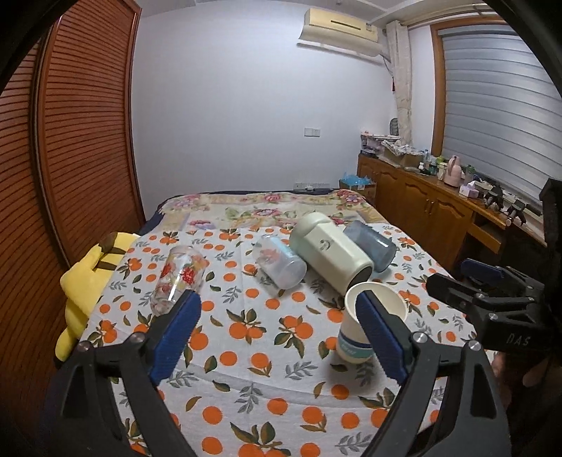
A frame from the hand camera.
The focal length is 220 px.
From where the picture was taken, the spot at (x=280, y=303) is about 0.3 meters away.
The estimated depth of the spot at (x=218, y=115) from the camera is 1.8 meters.
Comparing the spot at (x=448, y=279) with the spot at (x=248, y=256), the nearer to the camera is the spot at (x=448, y=279).
